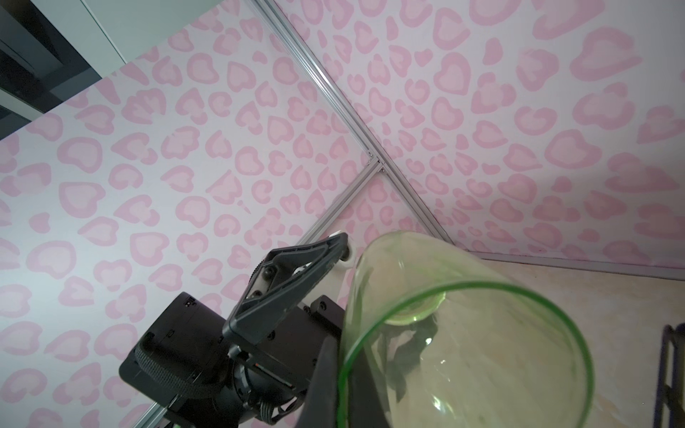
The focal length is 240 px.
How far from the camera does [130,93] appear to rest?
52.5 cm

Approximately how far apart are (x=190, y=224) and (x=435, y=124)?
611 millimetres

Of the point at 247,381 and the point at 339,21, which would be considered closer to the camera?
the point at 247,381

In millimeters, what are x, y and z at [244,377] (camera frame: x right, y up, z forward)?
(-74, -118, 185)

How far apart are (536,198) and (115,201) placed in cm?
89.1

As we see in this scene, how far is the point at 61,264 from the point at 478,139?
0.875 meters

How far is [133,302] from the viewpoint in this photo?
1.674 feet

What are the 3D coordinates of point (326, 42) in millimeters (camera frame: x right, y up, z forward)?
(-34, 408, 602)

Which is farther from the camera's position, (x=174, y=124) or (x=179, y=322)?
(x=174, y=124)

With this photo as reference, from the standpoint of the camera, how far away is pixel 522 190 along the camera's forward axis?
51.1 centimetres

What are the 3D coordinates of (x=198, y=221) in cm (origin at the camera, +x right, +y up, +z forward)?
(-33.6, -1.4, 56.5)

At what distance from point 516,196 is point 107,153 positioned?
35.07 inches

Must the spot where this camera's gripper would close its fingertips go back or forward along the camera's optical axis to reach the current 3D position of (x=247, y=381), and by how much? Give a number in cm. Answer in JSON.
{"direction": "forward", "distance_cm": 9.0}

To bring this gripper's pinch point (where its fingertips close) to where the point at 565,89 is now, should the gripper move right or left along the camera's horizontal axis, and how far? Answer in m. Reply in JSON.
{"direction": "right", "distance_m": 0.340}

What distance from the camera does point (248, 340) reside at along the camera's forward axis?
5.76 inches

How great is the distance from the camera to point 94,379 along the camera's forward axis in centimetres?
47.7

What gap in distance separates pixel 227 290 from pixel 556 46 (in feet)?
2.430

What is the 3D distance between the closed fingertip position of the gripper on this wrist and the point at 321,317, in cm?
10.7

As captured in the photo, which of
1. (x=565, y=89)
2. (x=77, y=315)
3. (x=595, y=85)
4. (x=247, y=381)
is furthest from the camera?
(x=77, y=315)

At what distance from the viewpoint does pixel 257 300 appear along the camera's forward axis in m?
0.146

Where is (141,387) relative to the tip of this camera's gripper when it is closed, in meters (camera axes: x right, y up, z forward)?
(-0.164, -0.084, 0.104)

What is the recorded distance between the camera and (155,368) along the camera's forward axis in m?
0.186

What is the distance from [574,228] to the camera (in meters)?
0.487

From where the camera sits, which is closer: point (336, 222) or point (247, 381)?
point (247, 381)

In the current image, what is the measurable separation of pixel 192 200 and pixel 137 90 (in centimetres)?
25.0

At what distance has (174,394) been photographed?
0.198m

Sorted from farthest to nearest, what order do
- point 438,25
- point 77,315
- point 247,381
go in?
point 77,315
point 438,25
point 247,381
